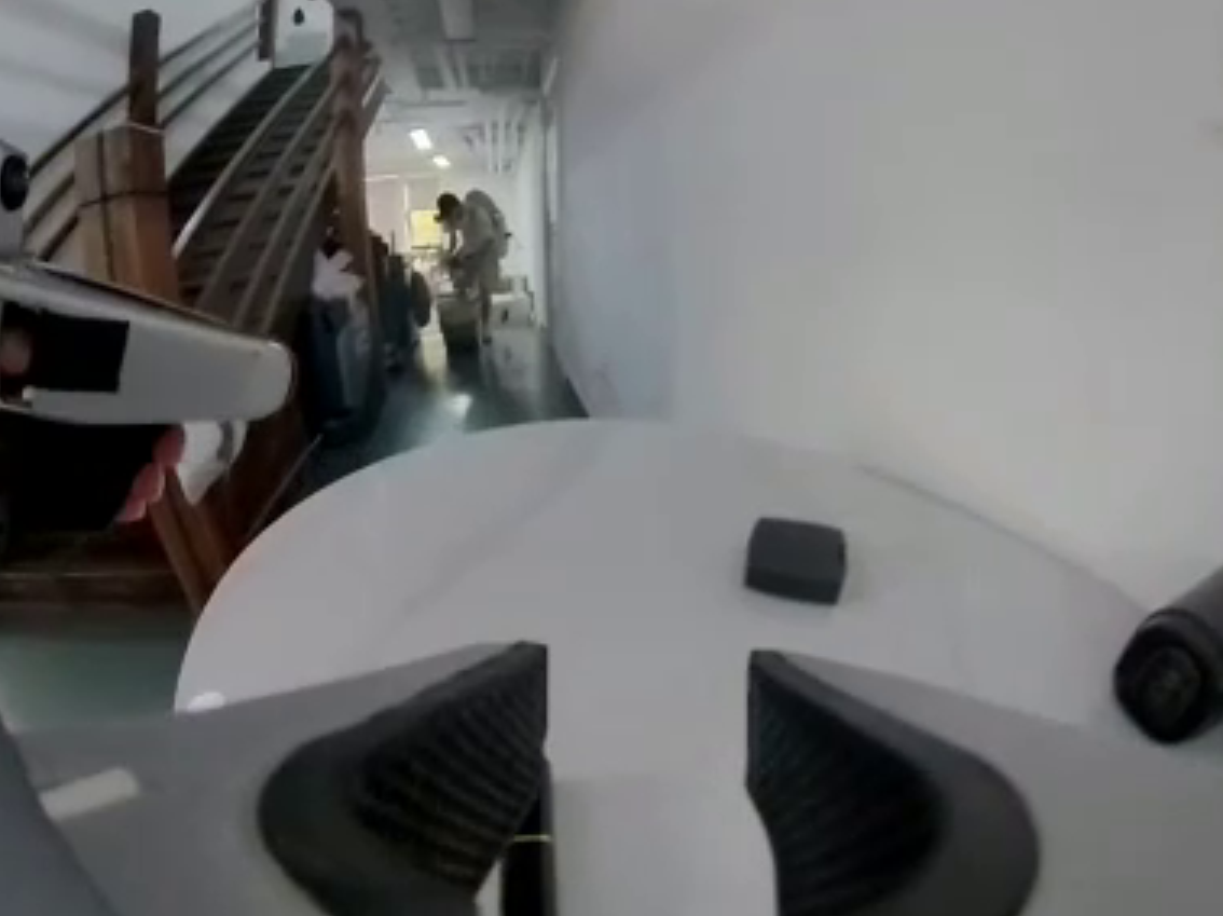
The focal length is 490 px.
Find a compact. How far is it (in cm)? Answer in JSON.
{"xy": [800, 561], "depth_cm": 30.7}
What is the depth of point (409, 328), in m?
3.04
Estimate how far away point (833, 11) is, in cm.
48.3
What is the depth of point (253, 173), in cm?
136.5
